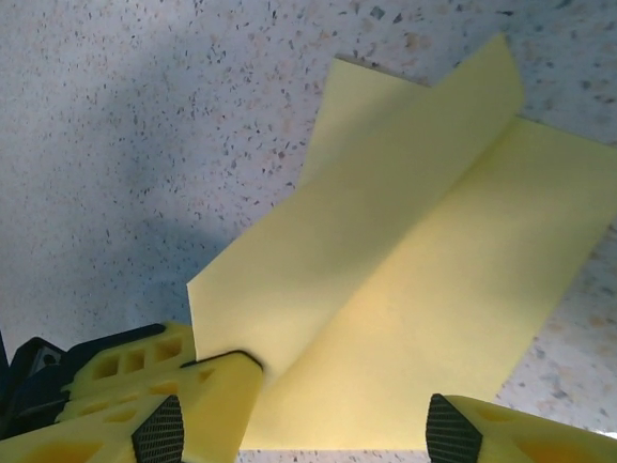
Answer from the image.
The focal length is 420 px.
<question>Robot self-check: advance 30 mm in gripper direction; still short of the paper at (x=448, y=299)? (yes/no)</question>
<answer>Yes.</answer>
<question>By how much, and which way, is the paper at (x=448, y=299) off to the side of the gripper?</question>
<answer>The left-right offset of the paper at (x=448, y=299) with respect to the end effector is 44 mm to the right.</answer>
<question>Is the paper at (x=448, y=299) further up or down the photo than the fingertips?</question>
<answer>The paper at (x=448, y=299) is further up in the photo.</answer>
